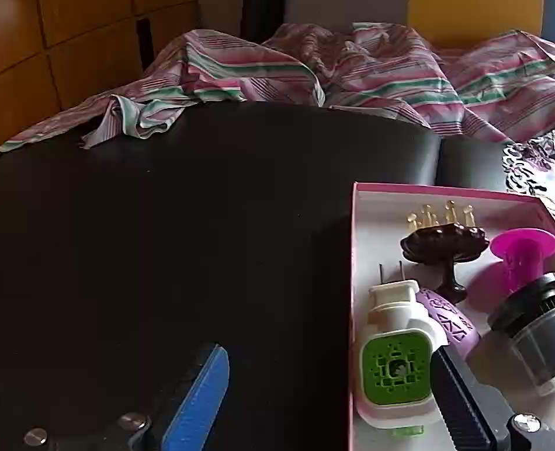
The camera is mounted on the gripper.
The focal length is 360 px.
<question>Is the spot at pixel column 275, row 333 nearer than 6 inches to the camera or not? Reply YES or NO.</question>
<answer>NO.</answer>
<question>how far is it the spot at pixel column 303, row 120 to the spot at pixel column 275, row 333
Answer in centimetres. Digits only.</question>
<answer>36</answer>
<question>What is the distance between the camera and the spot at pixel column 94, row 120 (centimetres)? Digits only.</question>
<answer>63</answer>
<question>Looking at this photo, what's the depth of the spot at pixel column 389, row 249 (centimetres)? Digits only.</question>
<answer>28</answer>
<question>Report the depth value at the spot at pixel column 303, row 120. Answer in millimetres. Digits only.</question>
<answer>518</answer>
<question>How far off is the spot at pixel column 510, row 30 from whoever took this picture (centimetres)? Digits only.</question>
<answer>65</answer>
